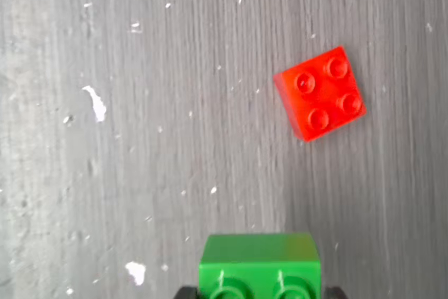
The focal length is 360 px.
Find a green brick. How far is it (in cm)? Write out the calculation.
Location: (258, 270)
Edge pixels: (198, 283), (320, 280)
Span in the image = √((320 - 198)² + (283 - 280)²) = 122 px
True span ≈ 3.1 cm
Depth = focal length × true span / span in the image = 360 × 3.1 / 122 = 9.1 cm
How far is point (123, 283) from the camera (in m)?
0.167
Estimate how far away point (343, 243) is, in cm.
18.3
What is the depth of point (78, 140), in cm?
16.2
